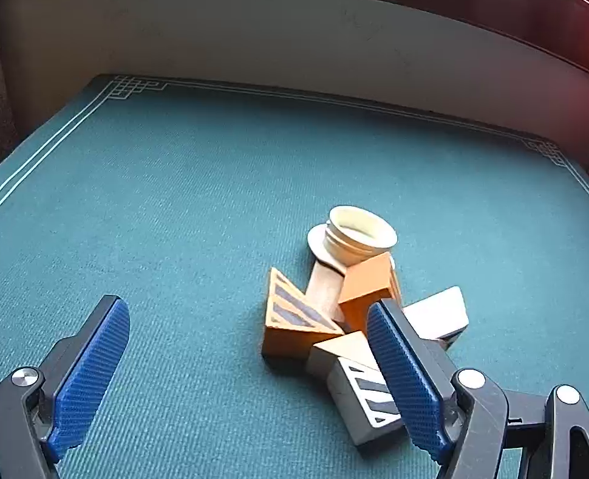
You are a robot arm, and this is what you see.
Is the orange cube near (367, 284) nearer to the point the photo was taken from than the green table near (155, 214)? yes
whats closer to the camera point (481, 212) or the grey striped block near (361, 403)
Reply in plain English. The closer one is the grey striped block near (361, 403).
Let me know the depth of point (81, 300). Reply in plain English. Maybe 206 mm.
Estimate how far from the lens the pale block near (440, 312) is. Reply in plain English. That's 203 mm.
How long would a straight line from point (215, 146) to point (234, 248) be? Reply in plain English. They're about 144 mm apart.
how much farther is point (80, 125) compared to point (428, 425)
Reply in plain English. 288 mm behind.
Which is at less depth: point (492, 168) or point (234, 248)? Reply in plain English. Point (234, 248) is closer to the camera.
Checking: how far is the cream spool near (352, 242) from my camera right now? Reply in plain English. Maybe 236 mm.
